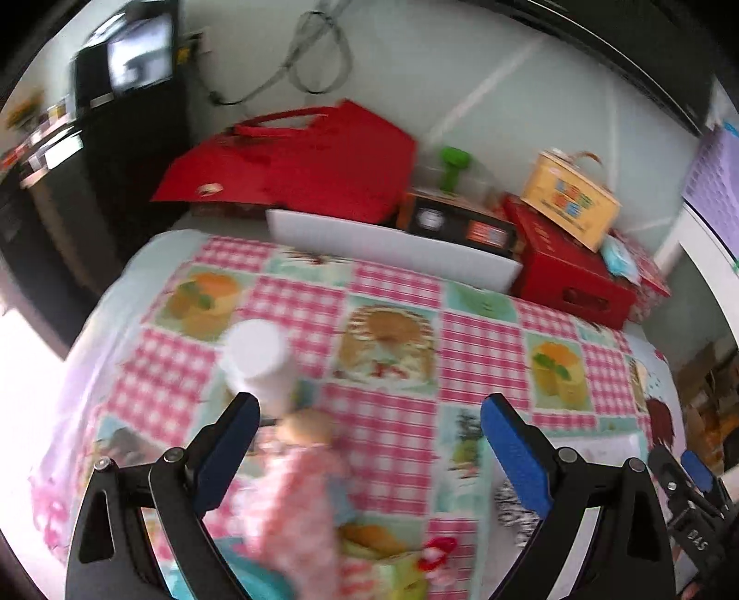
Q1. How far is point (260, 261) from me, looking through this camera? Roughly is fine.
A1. Estimated at 37 centimetres.

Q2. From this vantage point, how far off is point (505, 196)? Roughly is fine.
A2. Around 57 centimetres.

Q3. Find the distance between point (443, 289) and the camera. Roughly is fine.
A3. 38 centimetres or so.

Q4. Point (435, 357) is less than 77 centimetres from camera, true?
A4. Yes.

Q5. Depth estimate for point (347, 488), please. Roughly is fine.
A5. Around 22 centimetres.

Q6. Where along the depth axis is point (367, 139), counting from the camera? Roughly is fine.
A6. Somewhere near 44 centimetres.

